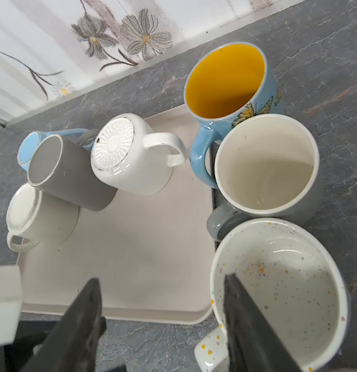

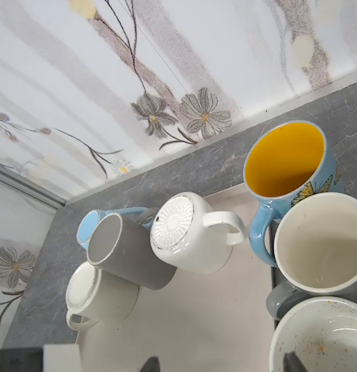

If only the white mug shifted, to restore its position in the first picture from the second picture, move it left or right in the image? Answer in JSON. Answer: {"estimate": "left"}
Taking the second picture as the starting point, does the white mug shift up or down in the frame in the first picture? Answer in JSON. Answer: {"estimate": "up"}
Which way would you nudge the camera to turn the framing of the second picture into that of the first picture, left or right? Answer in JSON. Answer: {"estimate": "right"}
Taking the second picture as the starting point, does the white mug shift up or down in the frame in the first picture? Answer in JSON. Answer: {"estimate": "up"}
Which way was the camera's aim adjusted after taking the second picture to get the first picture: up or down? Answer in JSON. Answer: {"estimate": "down"}
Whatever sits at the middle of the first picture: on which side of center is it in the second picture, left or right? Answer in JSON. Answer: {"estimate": "right"}
